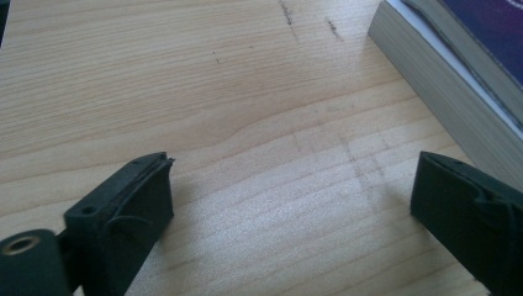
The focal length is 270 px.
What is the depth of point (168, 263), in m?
0.092
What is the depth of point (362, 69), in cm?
12.9
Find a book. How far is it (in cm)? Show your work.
Pixel: (474, 119)
Endpoints: (433, 111), (474, 75)
Size in pixels = sqrt((474 - 433)^2 + (111 - 75)^2) = 55 px
True size ≈ 2.1 cm
Distance from the camera = focal length * true size / size in pixels = 270 * 2.1 / 55 = 10.3 cm
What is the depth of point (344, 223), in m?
0.097
